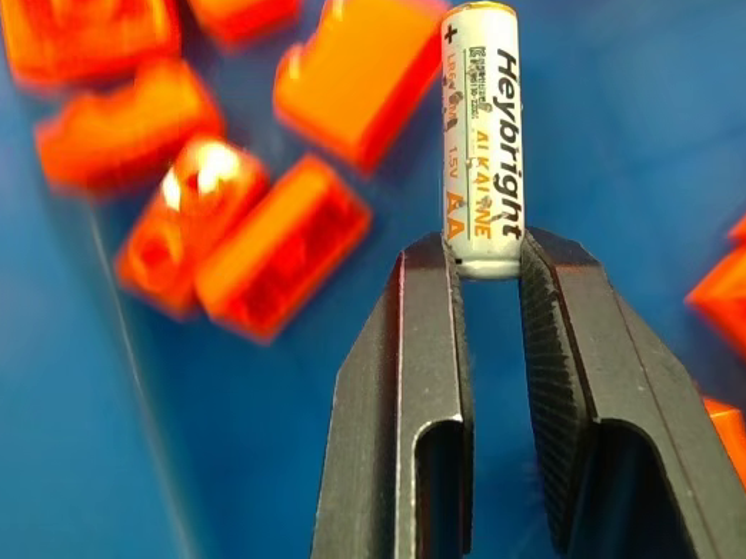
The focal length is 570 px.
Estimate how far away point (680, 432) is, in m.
0.058
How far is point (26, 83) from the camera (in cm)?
11.7
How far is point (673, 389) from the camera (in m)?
0.063
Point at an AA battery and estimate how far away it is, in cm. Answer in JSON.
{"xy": [480, 137], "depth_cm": 9.9}
